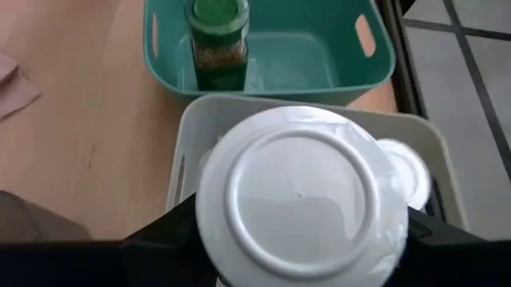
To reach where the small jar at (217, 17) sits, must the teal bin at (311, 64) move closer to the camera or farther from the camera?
closer
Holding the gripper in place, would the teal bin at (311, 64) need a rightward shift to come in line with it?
no
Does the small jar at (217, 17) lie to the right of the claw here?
no
